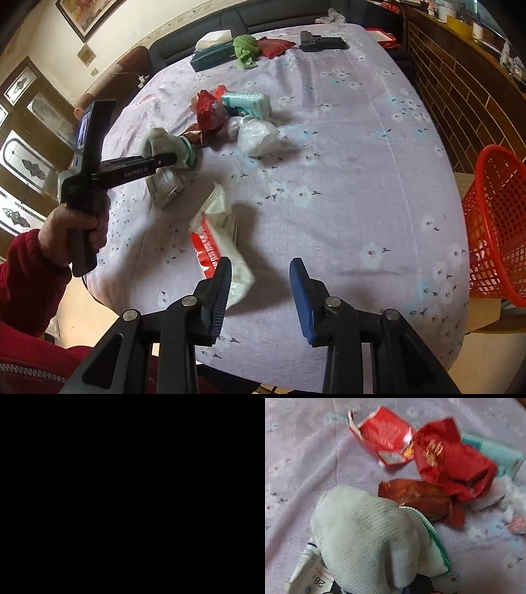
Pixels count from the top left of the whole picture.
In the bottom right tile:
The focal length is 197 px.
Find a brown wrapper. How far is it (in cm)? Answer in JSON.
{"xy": [416, 494], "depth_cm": 14.8}
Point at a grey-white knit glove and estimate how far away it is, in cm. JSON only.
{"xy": [371, 539], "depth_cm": 8.0}
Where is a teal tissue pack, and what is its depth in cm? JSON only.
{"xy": [496, 455], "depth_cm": 15.7}
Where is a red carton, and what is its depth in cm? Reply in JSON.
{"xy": [384, 436], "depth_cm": 21.7}
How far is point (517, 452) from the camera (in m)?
0.159
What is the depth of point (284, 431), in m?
0.226
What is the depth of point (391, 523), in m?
0.083
